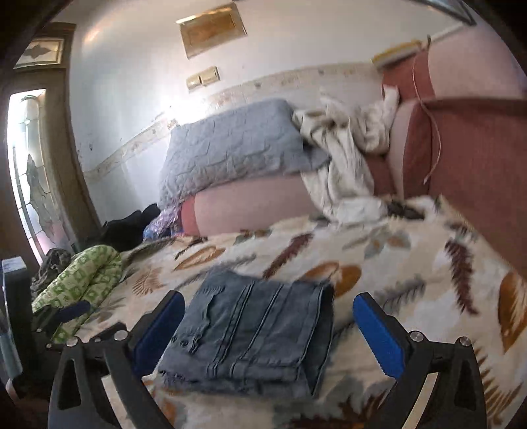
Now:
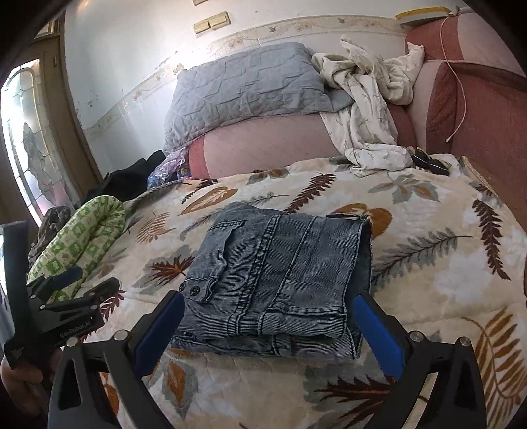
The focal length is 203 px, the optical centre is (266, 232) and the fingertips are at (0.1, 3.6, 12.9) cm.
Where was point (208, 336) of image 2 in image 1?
[194, 378]
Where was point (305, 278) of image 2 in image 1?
[271, 335]
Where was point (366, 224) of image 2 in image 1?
[328, 288]
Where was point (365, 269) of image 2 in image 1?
[327, 326]
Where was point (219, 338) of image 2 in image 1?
[202, 380]
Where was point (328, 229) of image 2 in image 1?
[293, 294]
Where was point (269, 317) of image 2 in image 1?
[239, 366]
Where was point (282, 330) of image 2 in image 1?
[247, 376]
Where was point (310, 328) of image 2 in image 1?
[269, 375]
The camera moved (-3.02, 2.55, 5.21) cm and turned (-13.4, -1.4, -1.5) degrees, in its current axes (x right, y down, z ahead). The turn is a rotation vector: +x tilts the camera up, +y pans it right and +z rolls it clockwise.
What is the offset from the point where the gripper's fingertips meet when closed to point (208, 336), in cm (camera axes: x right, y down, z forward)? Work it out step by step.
Match in image 1: (194, 378)
Lens distortion: too large to triangulate
Depth by eye ≈ 16.4 cm
Right of the camera ≈ -5.4 cm
Down from the camera ≈ 9.6 cm
Offset = (right, down, depth) - fingertips = (-5.4, 9.6, 16.4) - (0.1, 3.6, 12.9) = (-5.5, 6.0, 3.5) cm
Between the fingers? no
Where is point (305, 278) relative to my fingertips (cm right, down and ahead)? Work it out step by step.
Match in image 1: (271, 335)
Lens distortion: small
Without the rotation = (271, 335) rotated by (13.4, 1.4, 1.5) degrees = (273, 281)
Disparity in x = 273 - 305 = -32 px
Pixels from centre = 273 - 266 = 7 px
Depth = (focal length × move right - pixels from centre × move ahead) / disparity = (203 × (-3.02) - 7 × 5.21) / (-32) = (-613.06 - 36.47) / (-32) = -649.53 / (-32) = 20.3 cm
Right of the camera = (x - centre x) × depth / focal length = (305 - 266) × 20.3 / 203 = 3.9 cm
Down from the camera = (y - centre y) × depth / focal length = (278 - 232) × 20.3 / 203 = 4.6 cm
Offset = (right, down, depth) - fingertips = (3.9, 4.6, 20.3) - (0.1, 3.6, 12.9) = (3.8, 1.0, 7.4) cm
Between the fingers? no
